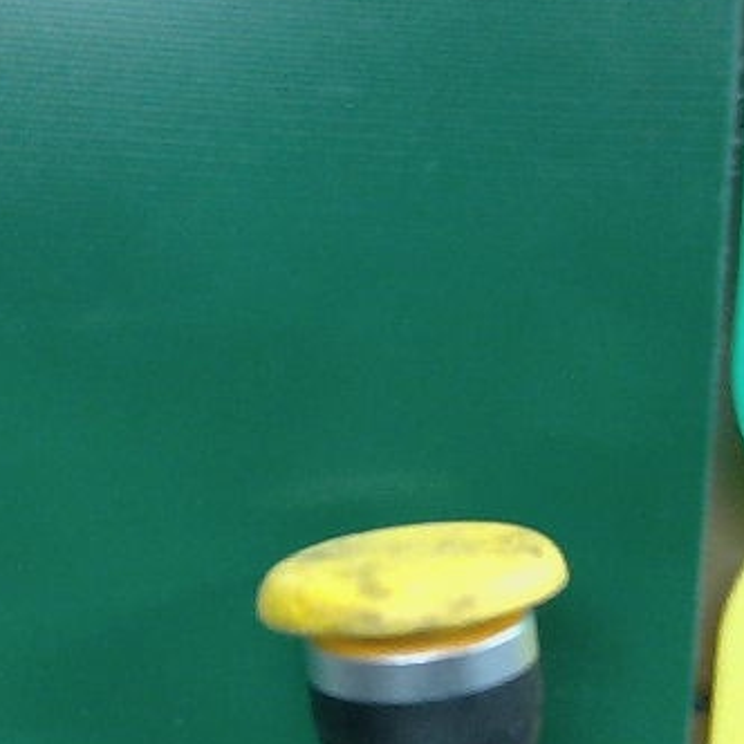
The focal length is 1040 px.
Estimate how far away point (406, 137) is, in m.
0.15
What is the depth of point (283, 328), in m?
0.16
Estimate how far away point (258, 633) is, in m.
0.16
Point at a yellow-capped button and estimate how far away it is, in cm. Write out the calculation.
Position in the image: (444, 579)
Opposite edges: (257, 605), (564, 566)
Apparent size = sqrt((564 - 257)**2 + (605 - 566)**2) = 309 px
True size ~ 4.2 cm
Depth = focal length * true size / apparent size = 1040 * 4.2 / 309 = 14.1 cm
